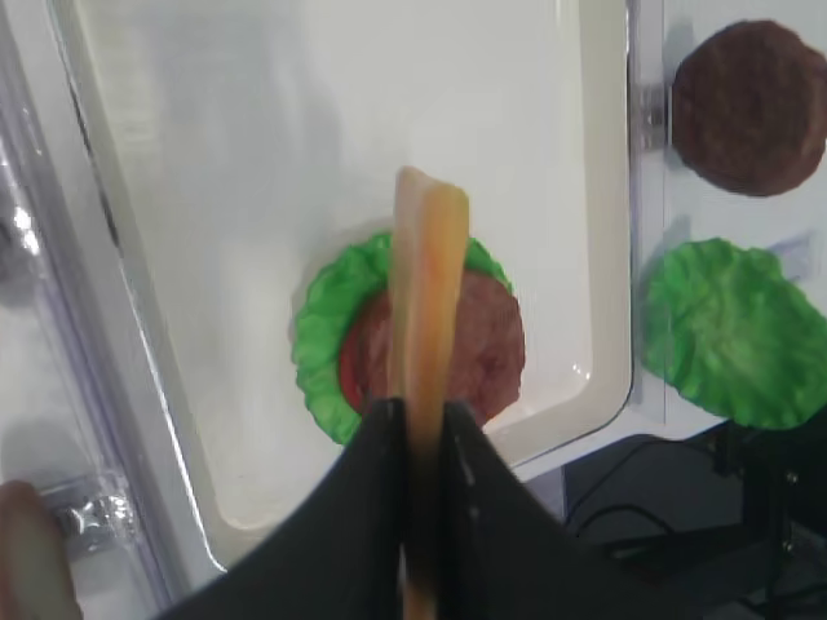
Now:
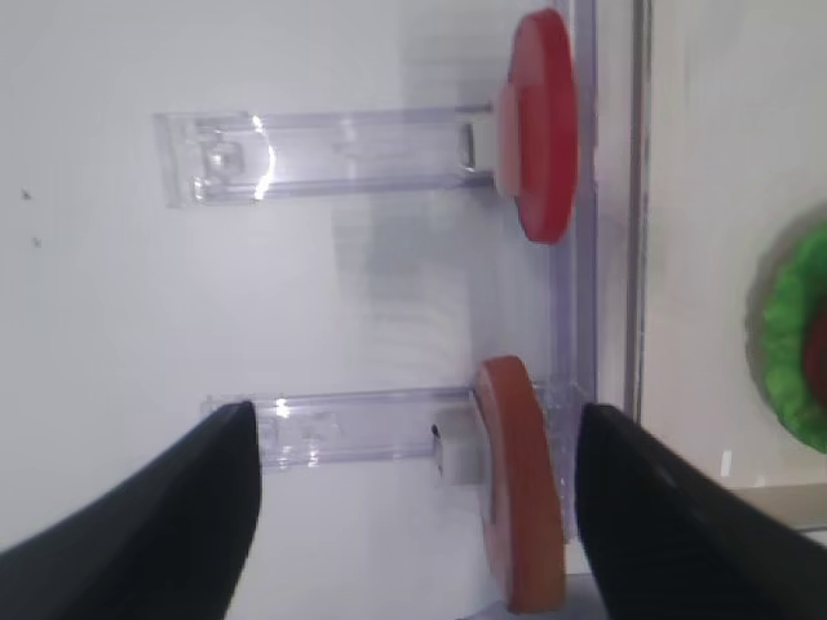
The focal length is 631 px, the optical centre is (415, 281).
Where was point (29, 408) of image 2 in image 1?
out of view
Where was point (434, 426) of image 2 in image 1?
out of view
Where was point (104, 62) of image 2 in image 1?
out of view
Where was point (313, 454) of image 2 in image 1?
out of view
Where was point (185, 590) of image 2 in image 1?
on the gripper
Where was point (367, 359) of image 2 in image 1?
out of view
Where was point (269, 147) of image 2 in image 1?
out of view
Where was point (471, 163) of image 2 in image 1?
out of view
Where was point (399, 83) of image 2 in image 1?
out of view
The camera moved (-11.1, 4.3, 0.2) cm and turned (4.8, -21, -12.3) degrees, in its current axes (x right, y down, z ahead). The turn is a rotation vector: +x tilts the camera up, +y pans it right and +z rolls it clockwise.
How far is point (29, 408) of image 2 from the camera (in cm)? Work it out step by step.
Same point in image 1: out of view, so can't triangulate
Depth ~ 29.7 cm
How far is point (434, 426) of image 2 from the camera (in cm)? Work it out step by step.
Same point in image 1: out of view, so can't triangulate
Depth ~ 28.5 cm
